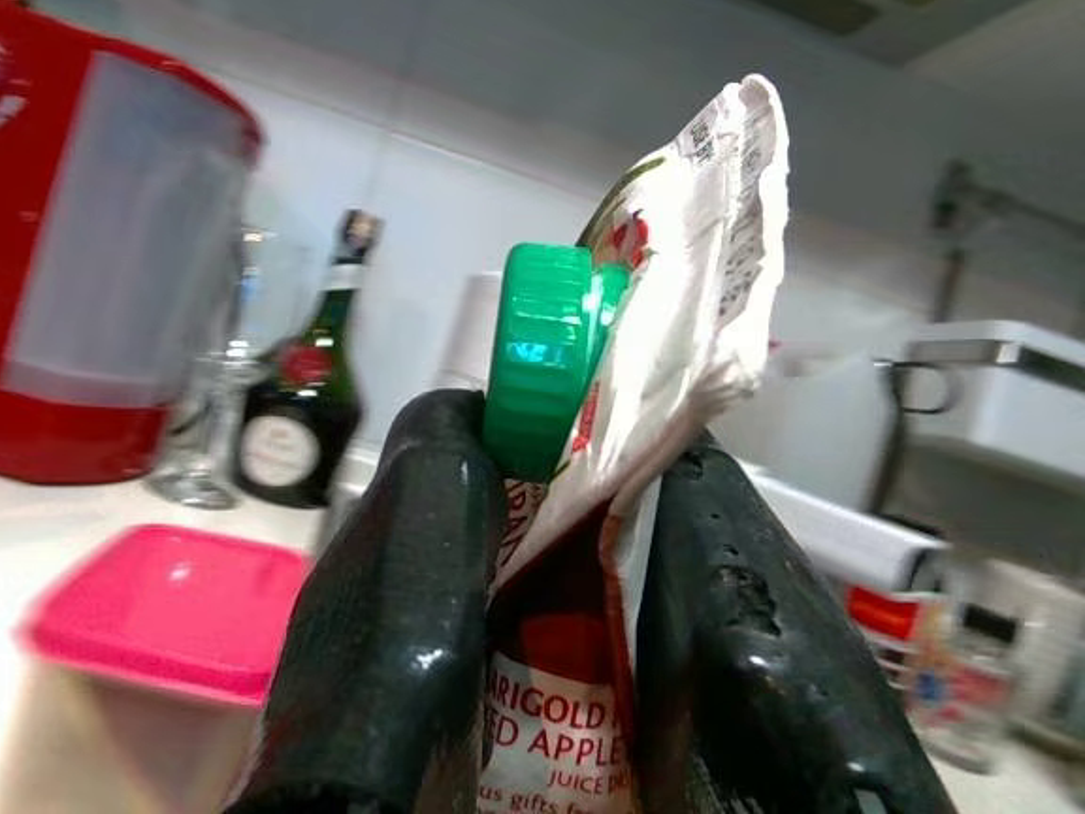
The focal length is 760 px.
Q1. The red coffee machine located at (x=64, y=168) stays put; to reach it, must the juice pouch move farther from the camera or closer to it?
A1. Farther

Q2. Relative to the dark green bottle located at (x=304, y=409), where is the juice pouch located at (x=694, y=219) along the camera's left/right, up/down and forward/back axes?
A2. 15.3cm to the right, 5.6cm up, 47.3cm back

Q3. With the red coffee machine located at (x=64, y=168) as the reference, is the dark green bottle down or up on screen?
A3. Down

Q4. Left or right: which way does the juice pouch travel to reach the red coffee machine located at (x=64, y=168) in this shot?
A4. Left

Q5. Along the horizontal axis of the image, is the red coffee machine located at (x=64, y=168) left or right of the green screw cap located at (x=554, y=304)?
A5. Left

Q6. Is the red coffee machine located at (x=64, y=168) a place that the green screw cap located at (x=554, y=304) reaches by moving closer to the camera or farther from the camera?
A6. Farther

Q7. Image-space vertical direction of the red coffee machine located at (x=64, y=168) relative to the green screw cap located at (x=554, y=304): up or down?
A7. Up

